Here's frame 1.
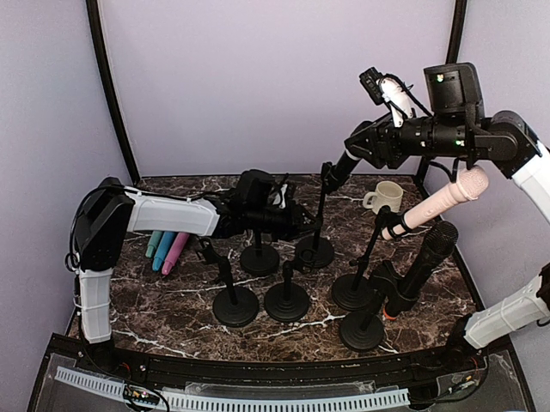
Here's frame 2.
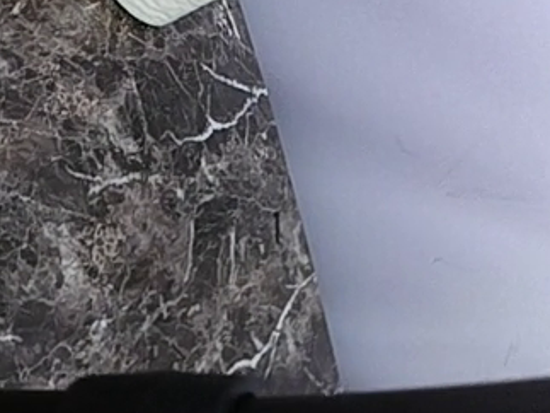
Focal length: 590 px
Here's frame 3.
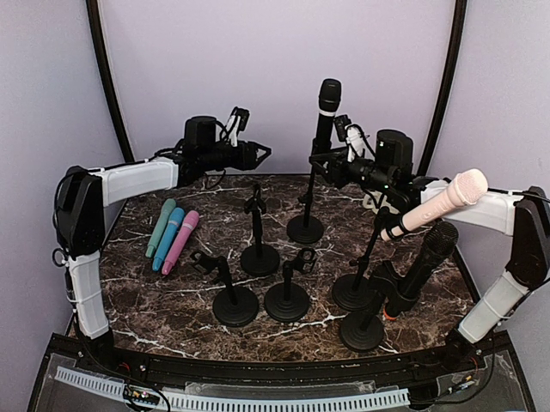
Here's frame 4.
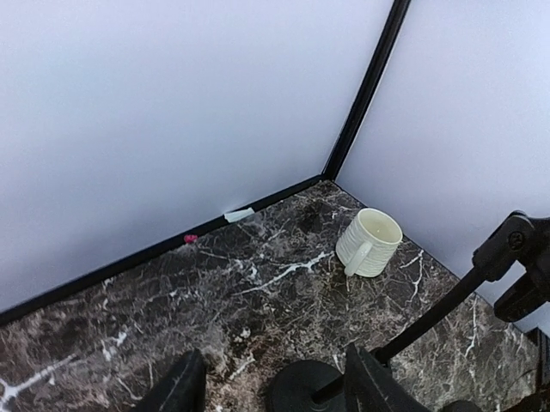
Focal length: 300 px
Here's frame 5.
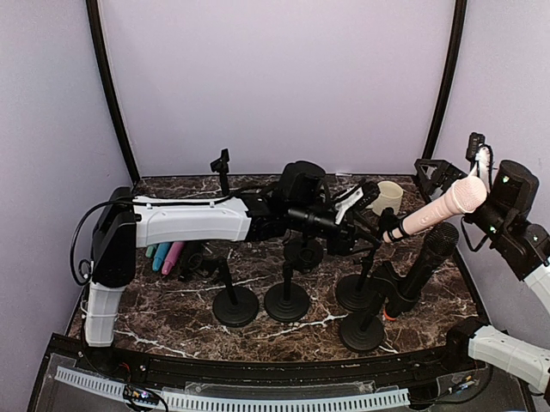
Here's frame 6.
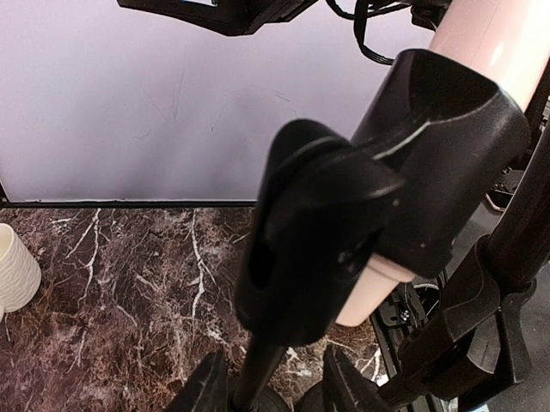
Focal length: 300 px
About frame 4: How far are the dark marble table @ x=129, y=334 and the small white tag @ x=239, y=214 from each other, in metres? 0.307 meters
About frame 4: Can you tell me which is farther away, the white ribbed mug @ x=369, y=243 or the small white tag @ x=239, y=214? the small white tag
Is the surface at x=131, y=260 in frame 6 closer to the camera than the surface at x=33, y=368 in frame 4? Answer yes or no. no
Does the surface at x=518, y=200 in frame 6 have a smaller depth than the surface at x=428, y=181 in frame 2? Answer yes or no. yes
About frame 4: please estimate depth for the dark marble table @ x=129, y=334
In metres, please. 0.308 meters
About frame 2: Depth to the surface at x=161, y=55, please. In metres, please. 0.374 meters
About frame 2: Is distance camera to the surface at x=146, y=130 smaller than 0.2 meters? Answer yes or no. no
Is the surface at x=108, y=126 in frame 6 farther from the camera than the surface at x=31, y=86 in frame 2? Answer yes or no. yes
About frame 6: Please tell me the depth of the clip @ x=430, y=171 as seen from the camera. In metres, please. 0.052 meters
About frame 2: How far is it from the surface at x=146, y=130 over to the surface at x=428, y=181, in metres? 0.326 meters
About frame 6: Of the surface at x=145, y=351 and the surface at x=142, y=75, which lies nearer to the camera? the surface at x=145, y=351
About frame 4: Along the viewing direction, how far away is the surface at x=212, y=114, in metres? 0.385 meters
